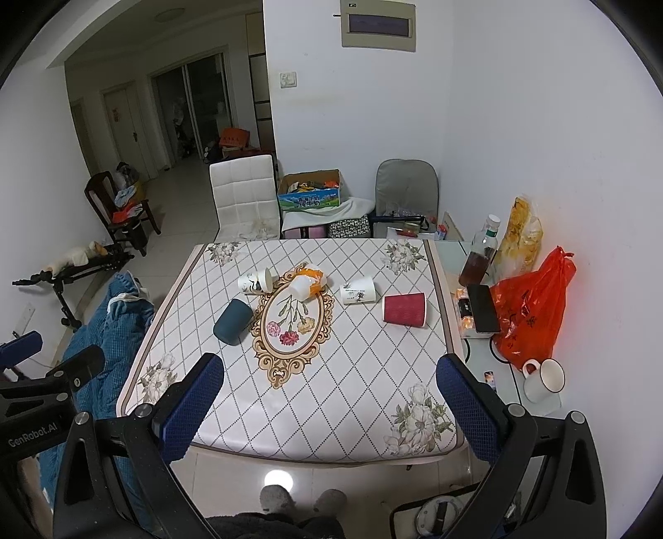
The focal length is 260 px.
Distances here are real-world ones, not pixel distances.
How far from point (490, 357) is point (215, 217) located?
2.671m

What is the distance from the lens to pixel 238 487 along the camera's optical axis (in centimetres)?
84.6

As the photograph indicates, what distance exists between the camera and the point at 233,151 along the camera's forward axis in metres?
3.587

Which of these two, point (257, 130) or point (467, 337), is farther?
point (257, 130)

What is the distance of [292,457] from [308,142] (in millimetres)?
1469

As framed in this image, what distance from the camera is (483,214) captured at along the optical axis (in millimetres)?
913

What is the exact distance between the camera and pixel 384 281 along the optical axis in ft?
2.482

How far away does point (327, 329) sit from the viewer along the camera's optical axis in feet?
2.117

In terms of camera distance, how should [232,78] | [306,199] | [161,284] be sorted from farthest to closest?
[232,78], [161,284], [306,199]

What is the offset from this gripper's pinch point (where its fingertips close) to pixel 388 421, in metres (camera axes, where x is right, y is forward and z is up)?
(0.124, 0.344, -0.260)

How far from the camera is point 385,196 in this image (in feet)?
4.772

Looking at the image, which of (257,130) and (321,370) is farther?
(257,130)

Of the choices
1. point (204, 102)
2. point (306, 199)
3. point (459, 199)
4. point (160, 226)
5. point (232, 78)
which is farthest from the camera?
point (204, 102)

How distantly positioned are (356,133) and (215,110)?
12.232ft

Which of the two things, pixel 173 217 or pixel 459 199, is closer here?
pixel 459 199

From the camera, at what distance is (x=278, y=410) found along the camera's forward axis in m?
0.499

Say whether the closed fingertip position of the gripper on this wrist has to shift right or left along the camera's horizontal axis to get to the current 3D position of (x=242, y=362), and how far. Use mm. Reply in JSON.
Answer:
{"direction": "left", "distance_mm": 216}

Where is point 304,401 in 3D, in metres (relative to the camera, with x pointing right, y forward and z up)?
(-0.055, 0.513, -0.263)

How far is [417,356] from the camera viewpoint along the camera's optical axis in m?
0.581

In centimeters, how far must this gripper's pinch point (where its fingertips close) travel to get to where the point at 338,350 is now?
49.0

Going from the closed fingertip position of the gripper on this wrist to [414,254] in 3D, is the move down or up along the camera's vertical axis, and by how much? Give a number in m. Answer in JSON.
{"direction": "up", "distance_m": 0.127}

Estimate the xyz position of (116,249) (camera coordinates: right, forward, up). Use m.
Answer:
(-2.134, 1.880, 0.316)

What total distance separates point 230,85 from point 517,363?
4.635m

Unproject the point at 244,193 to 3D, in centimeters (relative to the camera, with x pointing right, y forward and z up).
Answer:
(-50.8, 140.1, 52.3)

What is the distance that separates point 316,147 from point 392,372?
128.3cm

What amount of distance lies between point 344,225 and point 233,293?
82.8cm

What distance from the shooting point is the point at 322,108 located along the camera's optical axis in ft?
3.842
